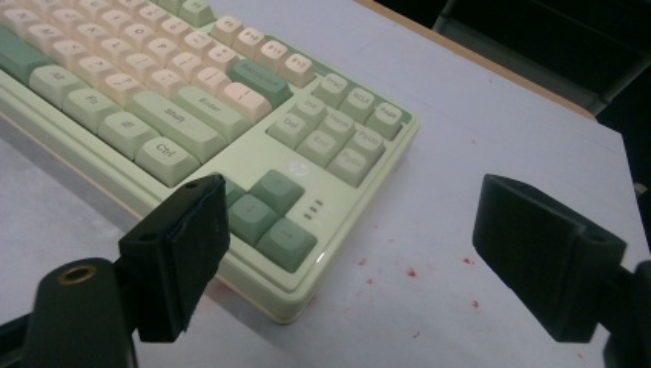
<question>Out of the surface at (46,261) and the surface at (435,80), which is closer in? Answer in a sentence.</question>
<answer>The surface at (46,261) is the nearer one.</answer>
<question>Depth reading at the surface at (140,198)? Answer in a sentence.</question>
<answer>The surface at (140,198) sits about 5.6 in away.</answer>
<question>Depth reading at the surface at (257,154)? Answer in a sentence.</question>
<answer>I'd say 6.6 in.</answer>
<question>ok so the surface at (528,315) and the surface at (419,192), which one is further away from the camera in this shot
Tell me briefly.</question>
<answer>Farther: the surface at (419,192)</answer>
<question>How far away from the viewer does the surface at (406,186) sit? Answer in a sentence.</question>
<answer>It's about 8.7 in away.</answer>
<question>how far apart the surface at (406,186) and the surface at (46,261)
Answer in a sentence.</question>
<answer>My estimate is 7.5 in.</answer>
